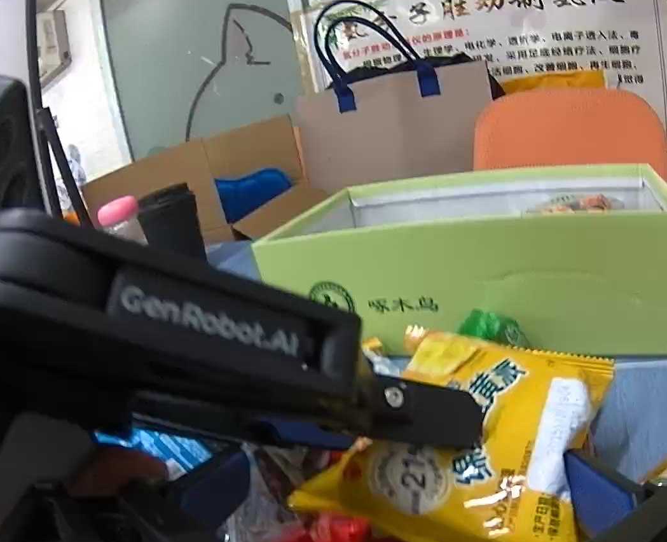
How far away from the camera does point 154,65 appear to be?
1500 millimetres

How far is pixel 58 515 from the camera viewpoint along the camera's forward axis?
0.226ft

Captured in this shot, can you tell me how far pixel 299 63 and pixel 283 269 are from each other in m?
1.13

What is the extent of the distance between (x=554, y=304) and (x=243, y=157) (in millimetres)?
937

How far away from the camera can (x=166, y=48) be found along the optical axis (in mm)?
1450

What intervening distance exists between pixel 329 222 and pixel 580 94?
578mm

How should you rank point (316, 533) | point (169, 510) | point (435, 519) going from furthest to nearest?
1. point (316, 533)
2. point (435, 519)
3. point (169, 510)

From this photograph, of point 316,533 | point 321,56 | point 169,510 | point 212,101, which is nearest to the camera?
point 169,510

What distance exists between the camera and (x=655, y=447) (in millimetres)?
170

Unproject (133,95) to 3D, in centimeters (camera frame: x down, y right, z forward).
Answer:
(-67.4, -76.7, 159.0)

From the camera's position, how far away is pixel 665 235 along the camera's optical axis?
0.20m

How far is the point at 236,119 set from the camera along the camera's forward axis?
1.45 meters

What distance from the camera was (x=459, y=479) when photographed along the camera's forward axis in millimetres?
119

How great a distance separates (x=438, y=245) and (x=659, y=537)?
0.22 metres

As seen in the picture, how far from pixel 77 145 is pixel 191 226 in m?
1.64

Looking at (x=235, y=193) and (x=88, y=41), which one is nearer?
(x=235, y=193)

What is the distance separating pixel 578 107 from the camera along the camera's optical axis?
0.71 metres

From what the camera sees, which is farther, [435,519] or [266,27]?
[266,27]

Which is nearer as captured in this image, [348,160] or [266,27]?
[348,160]

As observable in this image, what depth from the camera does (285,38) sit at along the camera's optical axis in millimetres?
1262

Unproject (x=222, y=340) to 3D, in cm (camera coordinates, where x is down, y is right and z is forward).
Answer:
(1.1, -1.8, 7.6)

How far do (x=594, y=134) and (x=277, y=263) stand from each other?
63.9 cm

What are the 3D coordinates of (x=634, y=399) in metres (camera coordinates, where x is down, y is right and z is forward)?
(0.064, 0.157, 0.206)
